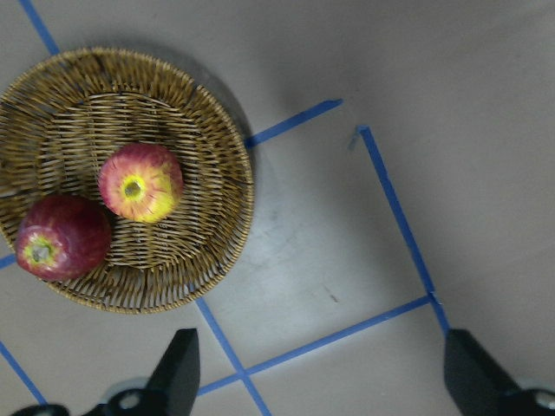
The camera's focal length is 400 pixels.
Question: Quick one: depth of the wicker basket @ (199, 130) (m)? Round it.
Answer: 0.39 meters

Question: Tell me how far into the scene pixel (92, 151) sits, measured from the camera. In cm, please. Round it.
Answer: 39 centimeters

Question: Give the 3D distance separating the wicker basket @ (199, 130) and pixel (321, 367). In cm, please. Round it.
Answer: 30 centimeters

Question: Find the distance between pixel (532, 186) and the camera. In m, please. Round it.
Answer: 0.41 meters

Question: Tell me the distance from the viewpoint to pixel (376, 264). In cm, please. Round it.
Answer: 43 centimeters

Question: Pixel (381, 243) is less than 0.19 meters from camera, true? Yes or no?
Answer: No

